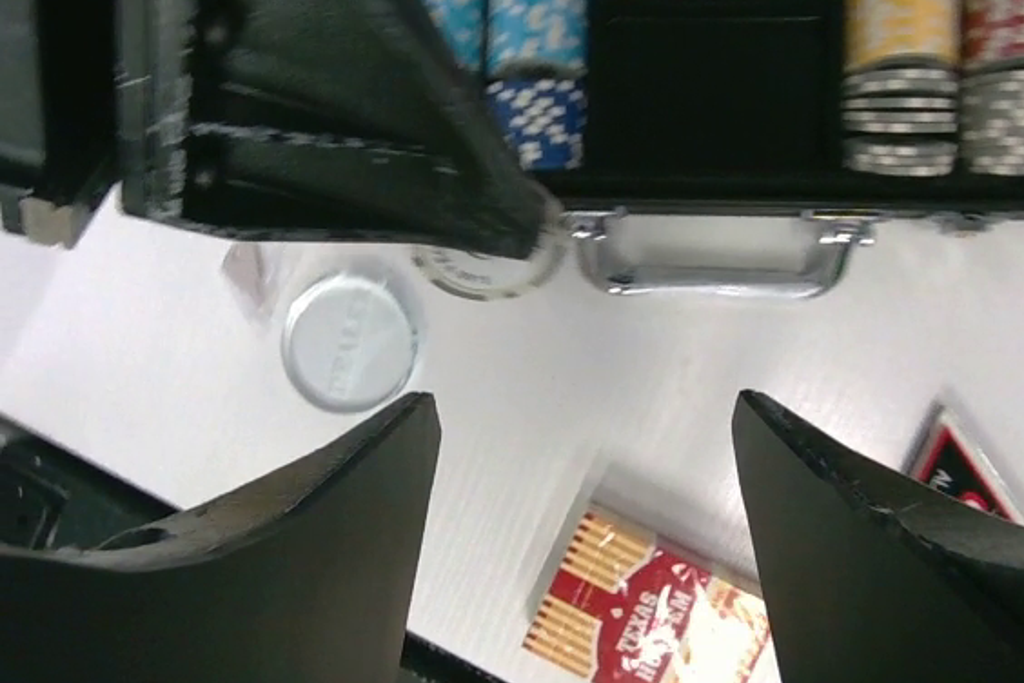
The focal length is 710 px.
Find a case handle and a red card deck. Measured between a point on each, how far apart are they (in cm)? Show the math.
Case handle: at (718, 253), depth ≈ 31.1 cm
Red card deck: at (663, 625), depth ≈ 29.3 cm
Offset in the image plane ≈ 15.8 cm
Depth offset = 31.1 − 29.3 = 1.8 cm
Distance = √(offset in the image plane² + depth offset²) = √(15.8² + 1.8²) = 15.9 cm
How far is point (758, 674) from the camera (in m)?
0.309
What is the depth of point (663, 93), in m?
0.306
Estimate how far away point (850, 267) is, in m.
0.306
